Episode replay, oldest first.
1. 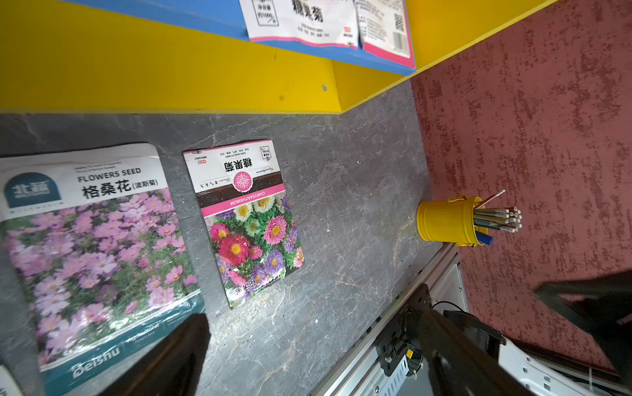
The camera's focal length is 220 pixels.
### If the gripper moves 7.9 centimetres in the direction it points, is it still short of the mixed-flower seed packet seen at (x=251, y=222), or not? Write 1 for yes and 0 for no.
1

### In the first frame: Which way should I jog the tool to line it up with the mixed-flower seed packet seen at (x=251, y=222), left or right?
left

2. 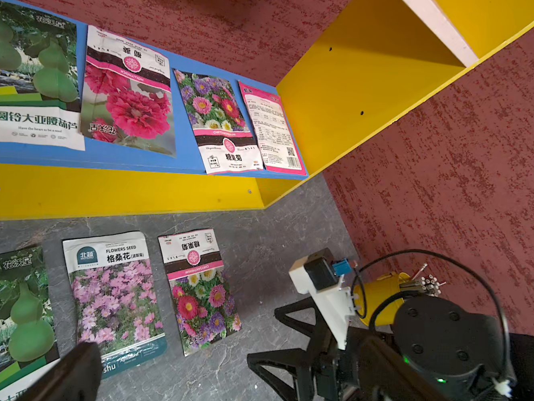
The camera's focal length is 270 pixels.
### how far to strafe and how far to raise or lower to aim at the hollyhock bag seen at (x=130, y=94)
left by 12.6 centimetres, then up by 4.5 centimetres

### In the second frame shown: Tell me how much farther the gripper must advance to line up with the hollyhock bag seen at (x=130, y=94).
30.4 centimetres

